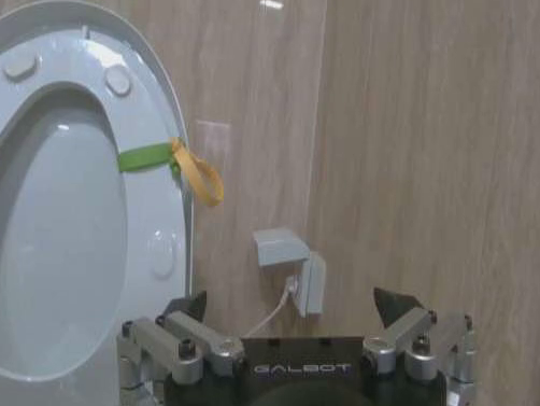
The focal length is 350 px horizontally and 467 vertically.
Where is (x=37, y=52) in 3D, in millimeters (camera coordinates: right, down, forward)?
(-339, -165, 510)

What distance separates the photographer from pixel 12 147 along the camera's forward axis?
0.497 m

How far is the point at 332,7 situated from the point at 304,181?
1.073 ft

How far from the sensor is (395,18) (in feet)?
1.884

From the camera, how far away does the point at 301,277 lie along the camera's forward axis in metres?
0.772

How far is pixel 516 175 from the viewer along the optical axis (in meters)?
0.342

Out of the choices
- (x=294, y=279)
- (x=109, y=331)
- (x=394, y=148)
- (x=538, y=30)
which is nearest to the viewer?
(x=538, y=30)

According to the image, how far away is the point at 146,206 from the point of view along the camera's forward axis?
19.33 inches

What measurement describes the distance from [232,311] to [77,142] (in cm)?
48.1

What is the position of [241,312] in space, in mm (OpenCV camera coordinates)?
(-69, 206, 880)

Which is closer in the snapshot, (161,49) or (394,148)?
(394,148)

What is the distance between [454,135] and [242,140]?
0.523 m

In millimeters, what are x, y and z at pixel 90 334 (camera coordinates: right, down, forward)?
(-259, 142, 511)

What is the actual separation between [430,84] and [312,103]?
431 mm

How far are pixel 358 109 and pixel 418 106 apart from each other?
18.4cm

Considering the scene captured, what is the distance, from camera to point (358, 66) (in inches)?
27.09

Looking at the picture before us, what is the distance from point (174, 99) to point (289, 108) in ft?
1.313

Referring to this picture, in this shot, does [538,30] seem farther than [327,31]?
No

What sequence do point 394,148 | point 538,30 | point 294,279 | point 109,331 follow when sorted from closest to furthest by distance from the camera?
1. point 538,30
2. point 109,331
3. point 394,148
4. point 294,279

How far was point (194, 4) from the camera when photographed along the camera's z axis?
0.810 metres

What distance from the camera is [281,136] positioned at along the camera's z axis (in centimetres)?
87.4

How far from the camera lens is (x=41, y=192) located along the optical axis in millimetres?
516
